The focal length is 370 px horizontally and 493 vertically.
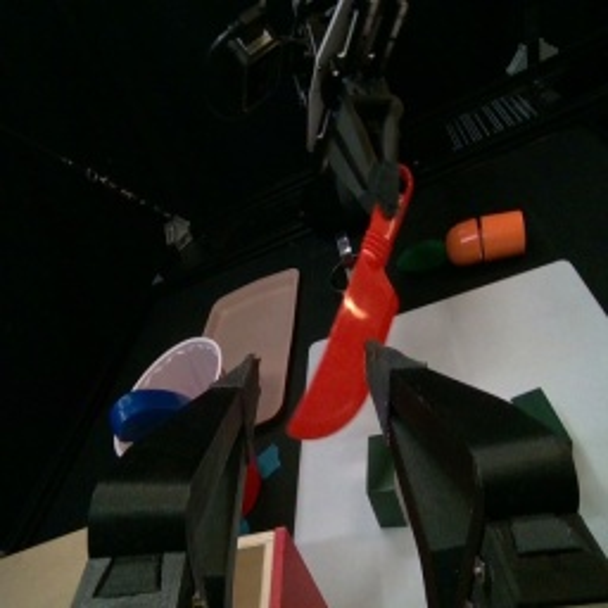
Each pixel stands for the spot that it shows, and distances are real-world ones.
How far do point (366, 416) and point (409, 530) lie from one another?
0.088 m

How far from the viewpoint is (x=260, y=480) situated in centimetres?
32.5

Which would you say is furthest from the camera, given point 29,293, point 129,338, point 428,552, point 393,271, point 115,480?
point 129,338

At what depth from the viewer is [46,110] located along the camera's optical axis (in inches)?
24.09

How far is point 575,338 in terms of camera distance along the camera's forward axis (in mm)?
286

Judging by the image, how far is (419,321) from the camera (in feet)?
1.212

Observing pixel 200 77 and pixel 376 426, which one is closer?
pixel 376 426

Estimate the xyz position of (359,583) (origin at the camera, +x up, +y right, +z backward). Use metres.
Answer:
(-0.136, 0.037, -0.240)

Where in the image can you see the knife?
(359, 333)

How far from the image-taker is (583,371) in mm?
267

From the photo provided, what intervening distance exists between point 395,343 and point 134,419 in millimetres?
244

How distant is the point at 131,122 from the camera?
75.2 centimetres

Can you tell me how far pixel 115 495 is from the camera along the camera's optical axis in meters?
0.071

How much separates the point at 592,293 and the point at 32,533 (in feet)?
2.016

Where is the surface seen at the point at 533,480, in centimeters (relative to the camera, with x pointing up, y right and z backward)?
(-2.6, 4.6, -7.2)

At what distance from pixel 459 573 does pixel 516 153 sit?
0.529 meters

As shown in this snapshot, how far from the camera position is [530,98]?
0.545 m

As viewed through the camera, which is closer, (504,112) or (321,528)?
(321,528)
